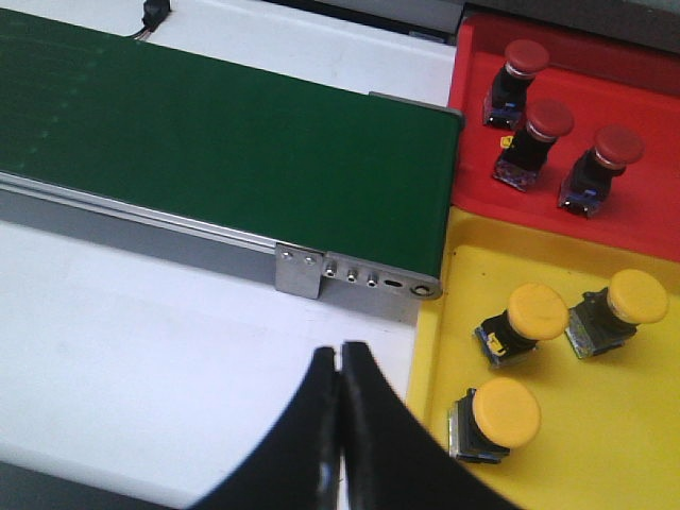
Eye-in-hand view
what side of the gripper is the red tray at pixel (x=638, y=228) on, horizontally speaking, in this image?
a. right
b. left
a.

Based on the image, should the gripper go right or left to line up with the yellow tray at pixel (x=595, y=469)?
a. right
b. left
a.

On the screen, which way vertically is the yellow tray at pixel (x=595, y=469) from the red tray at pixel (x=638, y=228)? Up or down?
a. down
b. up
a.

